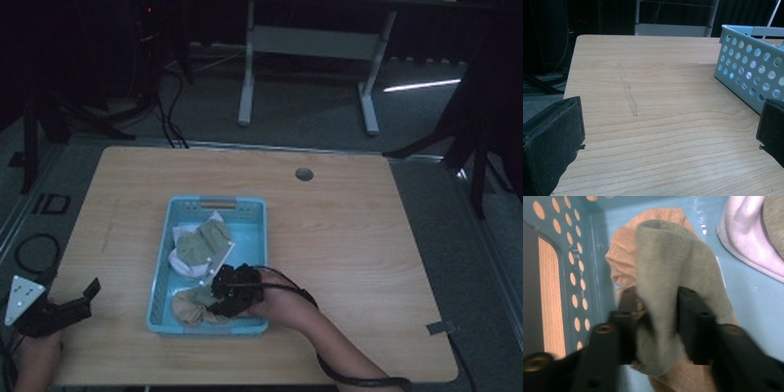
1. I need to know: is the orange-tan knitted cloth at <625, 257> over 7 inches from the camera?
nope
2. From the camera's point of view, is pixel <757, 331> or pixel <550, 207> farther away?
pixel <757, 331>
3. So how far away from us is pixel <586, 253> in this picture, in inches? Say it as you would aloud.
six inches
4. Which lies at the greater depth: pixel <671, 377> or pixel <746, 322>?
pixel <746, 322>
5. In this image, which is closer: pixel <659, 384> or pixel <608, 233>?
pixel <659, 384>
